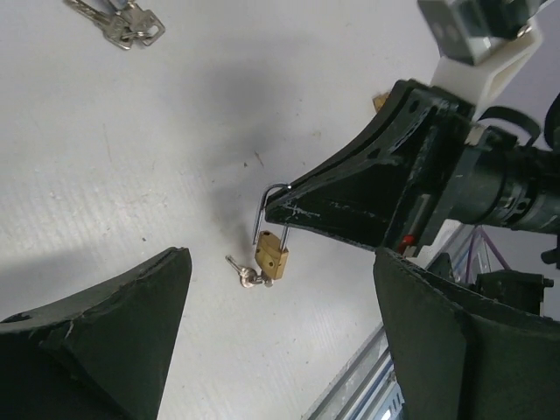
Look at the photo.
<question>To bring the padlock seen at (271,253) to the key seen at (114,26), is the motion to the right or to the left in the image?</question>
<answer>Left.</answer>
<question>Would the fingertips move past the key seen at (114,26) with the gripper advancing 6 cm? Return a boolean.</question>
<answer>False</answer>
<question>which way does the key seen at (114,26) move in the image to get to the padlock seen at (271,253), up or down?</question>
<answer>Down.</answer>
